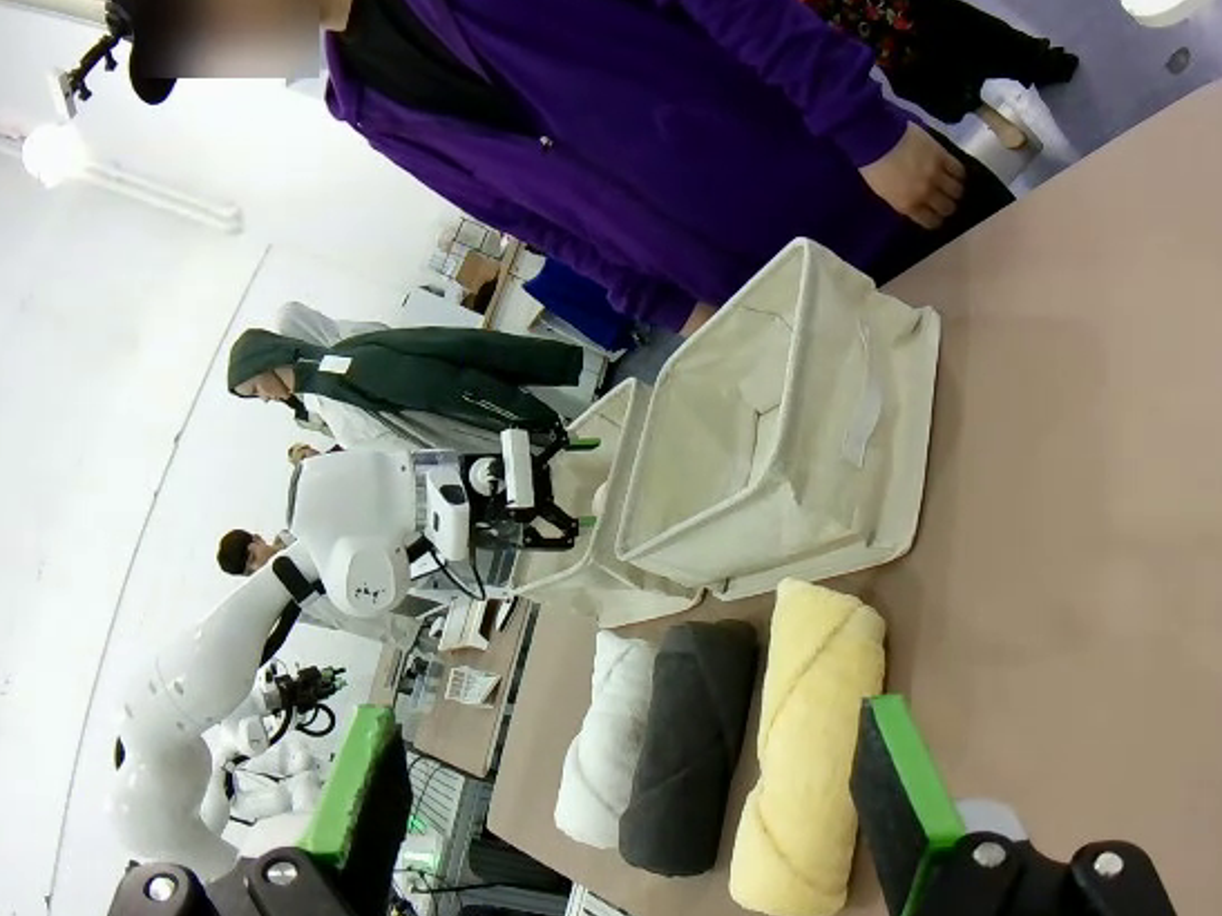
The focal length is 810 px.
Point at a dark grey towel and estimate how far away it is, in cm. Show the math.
Position in the image: (704, 671)
Opposite edges: (661, 872), (716, 623)
Size in the image = sqrt((716 - 661)^2 + (872 - 623)^2) = 255 px
True size: about 21.1 cm
Distance from the camera = focal length * true size / size in the image = 810 * 21.1 / 255 = 67.0 cm
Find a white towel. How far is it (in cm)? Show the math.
Position in the image: (595, 785)
Opposite edges: (583, 844), (627, 639)
Size in the image = sqrt((627 - 583)^2 + (844 - 639)^2) = 210 px
True size: about 20.9 cm
Distance from the camera = focal length * true size / size in the image = 810 * 20.9 / 210 = 80.6 cm
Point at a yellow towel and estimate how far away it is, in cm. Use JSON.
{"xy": [794, 845], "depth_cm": 46.5}
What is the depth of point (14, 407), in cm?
434.0
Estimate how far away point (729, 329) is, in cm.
75.0
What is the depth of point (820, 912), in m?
0.460
